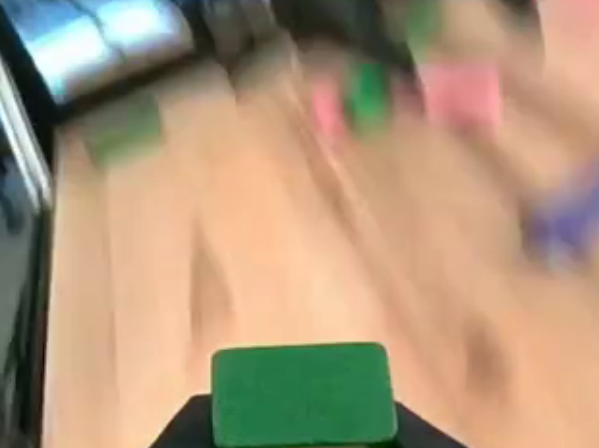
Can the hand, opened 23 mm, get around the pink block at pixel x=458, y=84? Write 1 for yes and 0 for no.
0
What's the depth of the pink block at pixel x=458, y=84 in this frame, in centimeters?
Estimated at 44.8 cm.
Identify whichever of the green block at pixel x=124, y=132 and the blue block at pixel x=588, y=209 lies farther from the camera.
The farther one is the green block.
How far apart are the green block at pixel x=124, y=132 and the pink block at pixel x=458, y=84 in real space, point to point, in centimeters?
They're about 31.0 cm apart.
